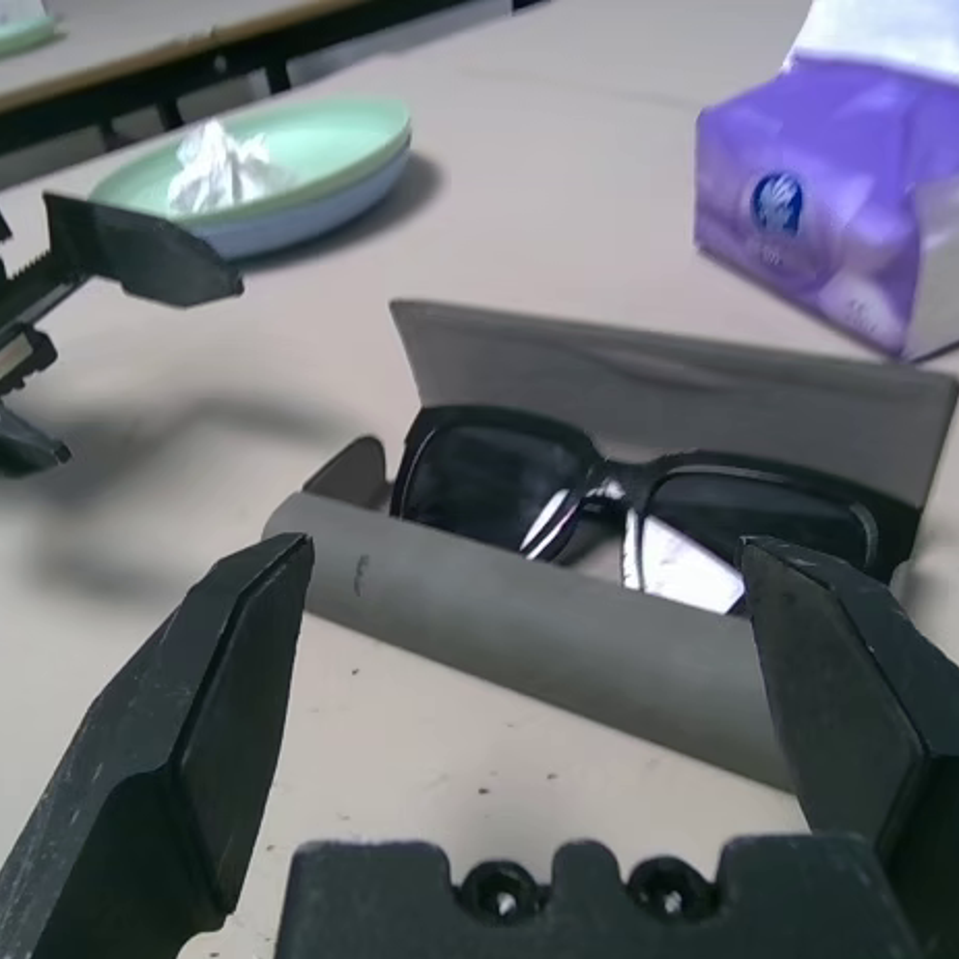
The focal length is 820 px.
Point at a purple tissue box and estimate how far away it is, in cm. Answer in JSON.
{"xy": [922, 212], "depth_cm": 24.2}
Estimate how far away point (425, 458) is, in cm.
24.4
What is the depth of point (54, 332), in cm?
39.1
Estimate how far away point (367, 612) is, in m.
0.208
